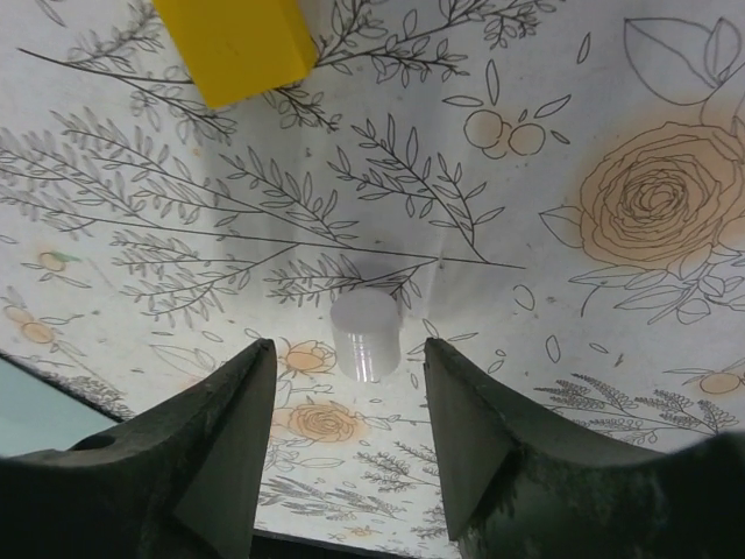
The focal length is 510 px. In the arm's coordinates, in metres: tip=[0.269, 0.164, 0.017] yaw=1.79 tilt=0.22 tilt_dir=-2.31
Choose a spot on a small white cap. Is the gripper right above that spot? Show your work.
Small white cap: at (366, 319)
Spot straight below the gripper: (350, 337)
Gap right in the image ≈ 0.004 m
Gap up in the image ≈ 0.004 m
Image right, in the arm's axes = (cos(yaw), sin(yaw)) = (cos(1.79), sin(1.79)) = (-0.217, 0.976)
Image up, in the arm's axes = (-sin(yaw), cos(yaw)) = (-0.976, -0.217)
Move = gap right × image right + gap up × image up = 0.004 × (-0.217, 0.976) + 0.004 × (-0.976, -0.217) = (-0.005, 0.003) m
New position = tip + move = (0.269, 0.164) + (-0.005, 0.003) = (0.264, 0.167) m
Distance to move = √((-0.005)² + 0.003²) = 0.006 m
Lined up (within 0.02 m)? 0.006 < 0.02, so yes
